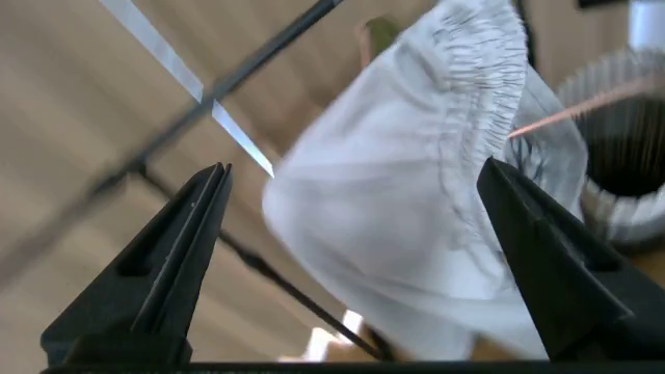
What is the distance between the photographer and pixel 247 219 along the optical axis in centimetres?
88.6

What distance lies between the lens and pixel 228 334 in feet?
3.479

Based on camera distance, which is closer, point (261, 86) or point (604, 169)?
point (261, 86)

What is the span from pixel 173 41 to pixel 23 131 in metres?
0.303

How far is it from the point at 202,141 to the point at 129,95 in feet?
0.527

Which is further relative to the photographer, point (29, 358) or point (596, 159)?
point (596, 159)

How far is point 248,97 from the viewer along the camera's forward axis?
2.403ft

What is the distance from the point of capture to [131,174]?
45.5 centimetres

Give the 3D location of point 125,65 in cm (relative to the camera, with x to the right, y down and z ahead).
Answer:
(-36.7, -21.8, 61.4)

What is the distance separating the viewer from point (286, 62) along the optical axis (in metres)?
0.733

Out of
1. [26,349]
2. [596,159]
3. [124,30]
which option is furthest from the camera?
[596,159]

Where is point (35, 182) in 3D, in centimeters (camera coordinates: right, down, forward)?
(-55.3, -0.7, 64.0)

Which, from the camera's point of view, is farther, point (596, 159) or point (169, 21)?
point (596, 159)

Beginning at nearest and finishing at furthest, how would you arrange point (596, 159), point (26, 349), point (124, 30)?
1. point (124, 30)
2. point (26, 349)
3. point (596, 159)

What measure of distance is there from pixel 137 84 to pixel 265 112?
25.3 cm

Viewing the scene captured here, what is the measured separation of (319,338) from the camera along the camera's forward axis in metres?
1.277

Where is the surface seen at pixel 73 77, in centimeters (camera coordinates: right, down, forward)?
(-44.5, -19.0, 59.1)

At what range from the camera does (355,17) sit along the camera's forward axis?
0.761 metres

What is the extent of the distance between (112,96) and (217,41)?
0.723ft

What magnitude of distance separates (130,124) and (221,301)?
0.565m

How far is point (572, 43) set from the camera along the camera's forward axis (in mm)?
1071

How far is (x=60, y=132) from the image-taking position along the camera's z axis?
24.29 inches

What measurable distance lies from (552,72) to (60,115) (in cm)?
133.1
